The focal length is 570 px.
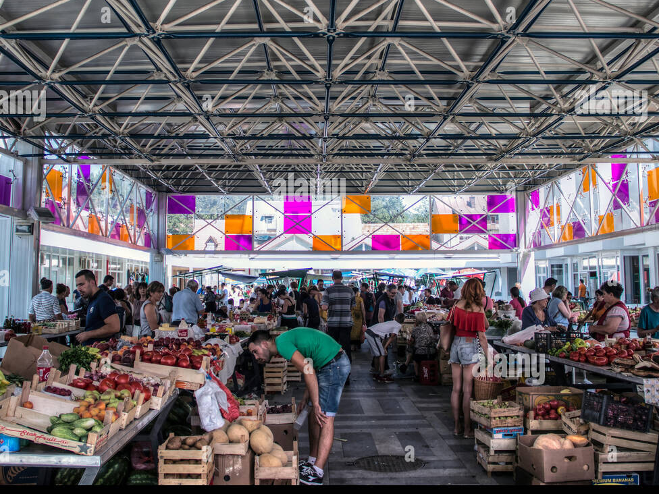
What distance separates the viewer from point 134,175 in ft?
74.1

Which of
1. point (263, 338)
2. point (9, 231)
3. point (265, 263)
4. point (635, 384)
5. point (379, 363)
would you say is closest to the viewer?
point (263, 338)

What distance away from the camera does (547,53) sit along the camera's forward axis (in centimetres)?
1098

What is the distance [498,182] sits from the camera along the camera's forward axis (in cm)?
2616

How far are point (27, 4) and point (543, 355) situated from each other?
912cm

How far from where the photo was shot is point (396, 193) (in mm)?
25168

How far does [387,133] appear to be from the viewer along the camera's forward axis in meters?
17.5

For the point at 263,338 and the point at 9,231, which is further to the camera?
the point at 9,231

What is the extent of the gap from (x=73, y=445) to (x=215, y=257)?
22386mm

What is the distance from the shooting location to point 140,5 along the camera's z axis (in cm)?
841

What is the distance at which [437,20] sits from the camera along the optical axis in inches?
373

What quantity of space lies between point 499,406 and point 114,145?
12578mm

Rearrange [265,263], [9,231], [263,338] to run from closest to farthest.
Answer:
[263,338], [9,231], [265,263]

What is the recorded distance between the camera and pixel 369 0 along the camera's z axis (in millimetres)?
8963

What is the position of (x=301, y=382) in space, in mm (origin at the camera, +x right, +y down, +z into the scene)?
(-538, 2572, 10983)

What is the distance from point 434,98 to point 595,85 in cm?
337

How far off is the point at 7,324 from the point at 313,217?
56.1ft

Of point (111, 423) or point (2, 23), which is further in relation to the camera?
point (2, 23)

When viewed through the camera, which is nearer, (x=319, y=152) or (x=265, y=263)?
(x=319, y=152)

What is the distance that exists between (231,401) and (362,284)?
42.1ft

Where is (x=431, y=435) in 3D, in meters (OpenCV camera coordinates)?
(1.24, 2.29, 7.12)

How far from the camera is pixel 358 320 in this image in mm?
15290

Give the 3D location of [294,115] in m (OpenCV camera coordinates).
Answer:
(-0.80, -3.02, 12.96)
